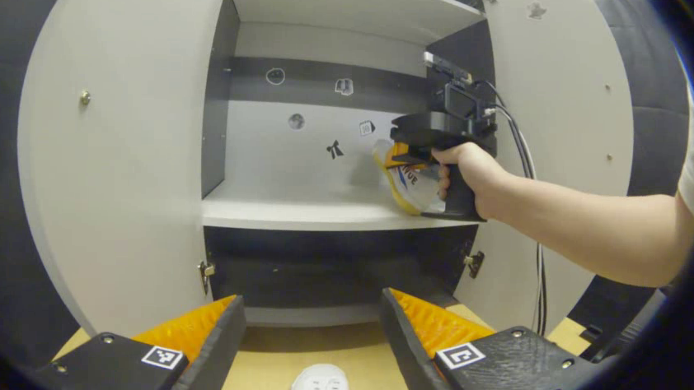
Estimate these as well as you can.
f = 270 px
- the spot at (386,64) depth: 54 centimeters
- the spot at (327,108) depth: 53 centimeters
- camera-to-spot at (437,221) distance: 39 centimeters
- the spot at (476,32) camera distance: 39 centimeters
- the spot at (117,44)/the spot at (412,154) closer to camera: the spot at (117,44)
- depth at the spot at (405,30): 48 centimeters
- the spot at (386,64) ↔ the spot at (117,44) distance: 56 centimeters
